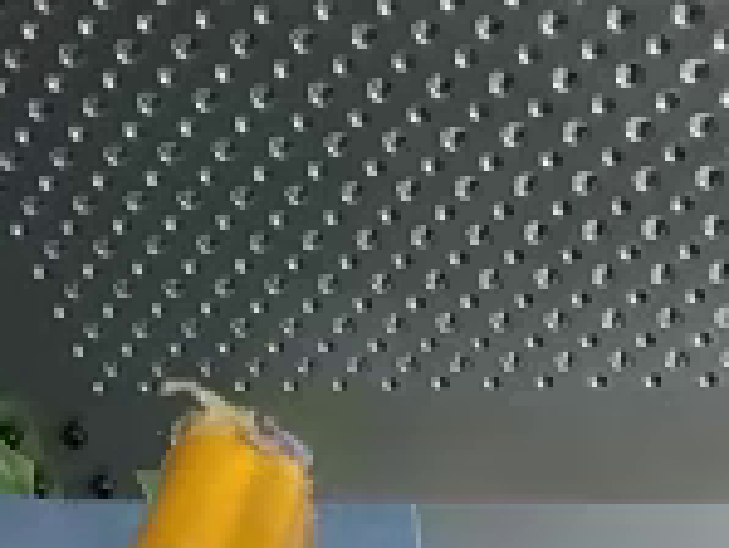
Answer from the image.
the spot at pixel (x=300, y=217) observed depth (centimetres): 51.2
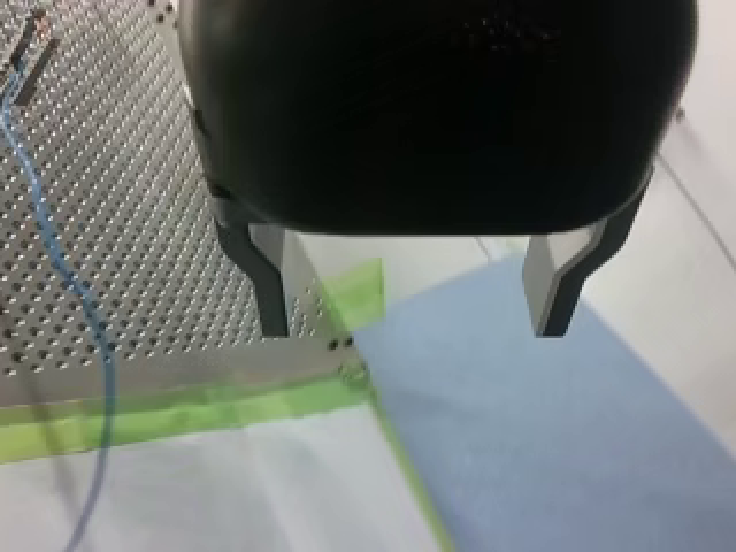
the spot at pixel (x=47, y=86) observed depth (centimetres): 69.7
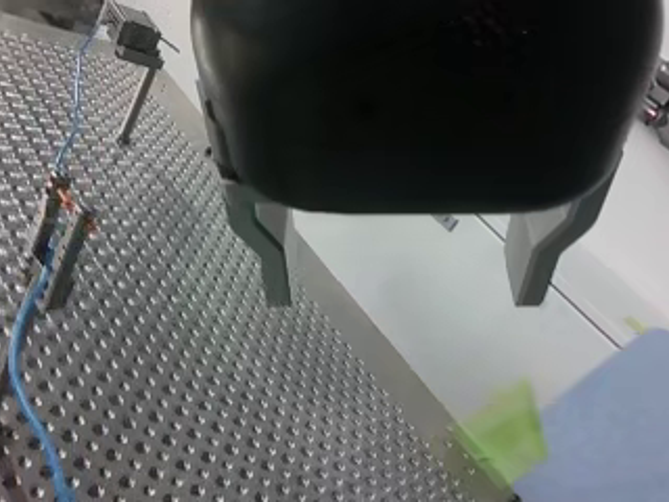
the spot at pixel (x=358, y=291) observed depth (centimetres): 124.9
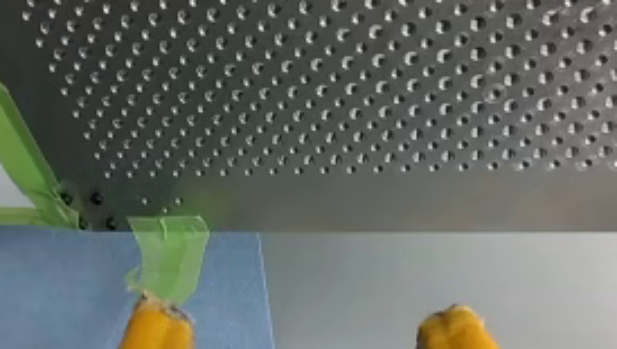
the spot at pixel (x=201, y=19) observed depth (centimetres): 43.8
